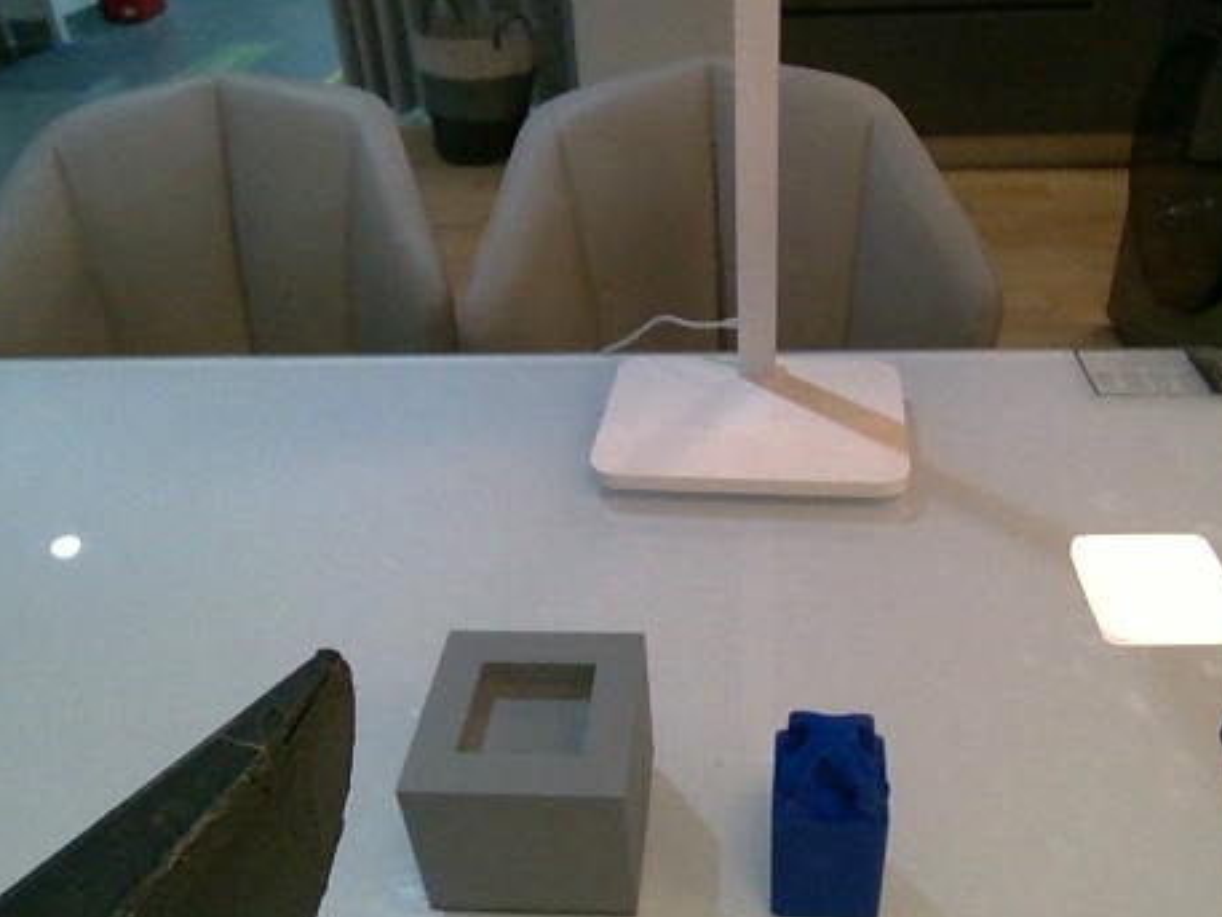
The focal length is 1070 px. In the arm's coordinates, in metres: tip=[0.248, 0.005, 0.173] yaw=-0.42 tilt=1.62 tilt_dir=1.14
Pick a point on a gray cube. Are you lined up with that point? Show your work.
Gray cube: pixel (533, 773)
Spot straight below the gripper: below the picture
Offset right in the picture ≈ -0.082 m
Offset up in the picture ≈ 0.234 m
Picture right, in the arm's axes = (cos(yaw), sin(yaw)) = (cos(-0.42), sin(-0.42)) = (0.913, -0.408)
Picture up, in the arm's axes = (-sin(yaw), cos(yaw)) = (0.408, 0.913)
Move = offset right × picture right + offset up × picture up = -0.082 × (0.913, -0.408) + 0.234 × (0.408, 0.913) = (0.021, 0.247) m
Target = tip + move = (0.248, 0.005) + (0.021, 0.247) = (0.269, 0.252) m
Distance to move = √(0.021² + 0.247²) = 0.248 m
Lined up (within 0.02 m)? 0.248 ≥ 0.02, so no
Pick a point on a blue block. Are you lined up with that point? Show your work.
Blue block: pixel (830, 816)
Spot straight below the gripper: below the picture
Offset right in the picture ≈ 0.033 m
Offset up in the picture ≈ 0.226 m
Picture right, in the arm's axes = (cos(yaw), sin(yaw)) = (cos(-0.42), sin(-0.42)) = (0.913, -0.408)
Picture up, in the arm's axes = (-sin(yaw), cos(yaw)) = (0.408, 0.913)
Move = offset right × picture right + offset up × picture up = 0.033 × (0.913, -0.408) + 0.226 × (0.408, 0.913) = (0.122, 0.193) m
Target = tip + move = (0.248, 0.005) + (0.122, 0.193) = (0.370, 0.198) m
Distance to move = √(0.122² + 0.193²) = 0.228 m
Lined up (within 0.02 m)? 0.228 ≥ 0.02, so no
